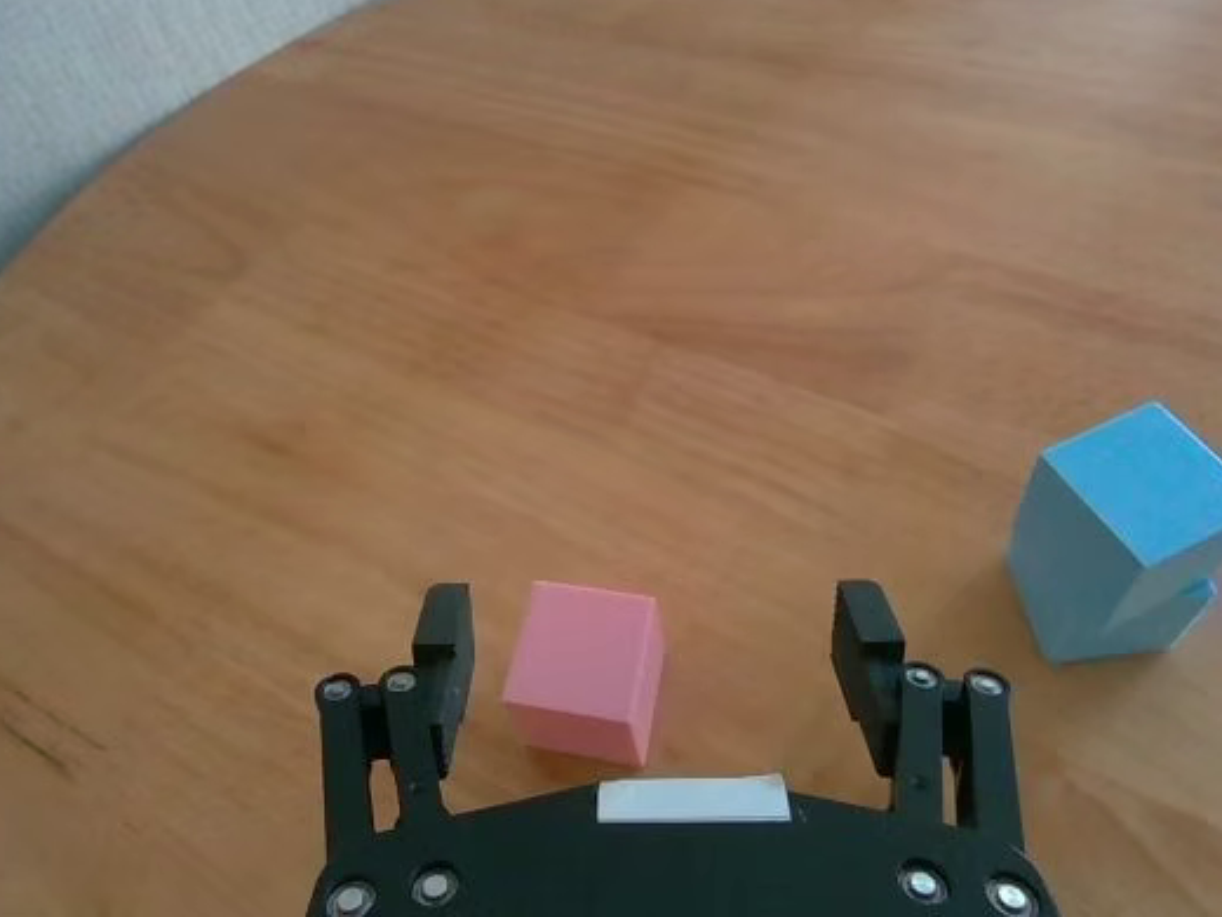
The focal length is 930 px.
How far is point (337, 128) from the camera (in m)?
0.41
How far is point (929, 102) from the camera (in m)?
0.37
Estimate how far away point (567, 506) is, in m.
0.27
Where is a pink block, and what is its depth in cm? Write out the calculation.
Position in the image: (583, 668)
Edges: (569, 753), (601, 589)
Size in pixels = sqrt((601 - 569)**2 + (753 - 589)**2) = 167 px
True size ~ 4.0 cm
Distance = focal length * true size / size in pixels = 930 * 4.0 / 167 = 22.3 cm
